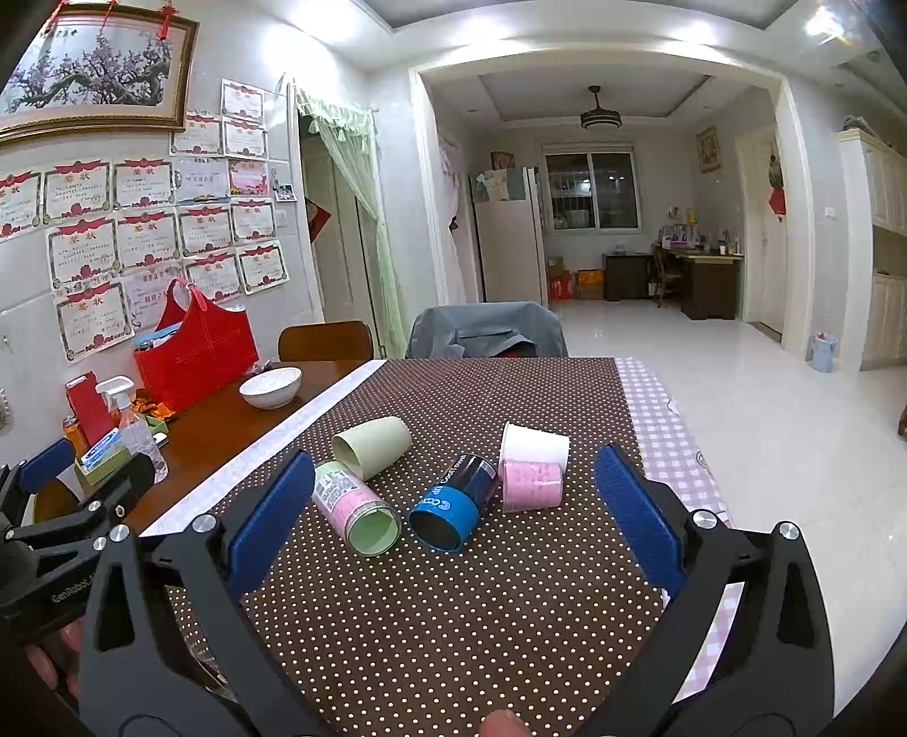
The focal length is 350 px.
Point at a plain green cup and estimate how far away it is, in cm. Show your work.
Pixel: (374, 444)
Endpoints: (361, 423), (383, 471)
Size in pixels = sqrt((383 - 361)**2 + (471 - 423)**2) = 53 px
Actual size ~ 7.4 cm
Depth = focal length * actual size / size in pixels = 350 * 7.4 / 53 = 48.9 cm
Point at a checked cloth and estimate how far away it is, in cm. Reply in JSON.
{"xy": [664, 431], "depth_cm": 47.4}
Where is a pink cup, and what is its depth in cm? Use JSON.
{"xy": [532, 484], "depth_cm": 35.9}
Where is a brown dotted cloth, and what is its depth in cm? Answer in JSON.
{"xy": [453, 611], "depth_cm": 25.8}
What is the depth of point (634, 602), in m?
0.23
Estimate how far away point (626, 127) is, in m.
3.76
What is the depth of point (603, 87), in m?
2.71
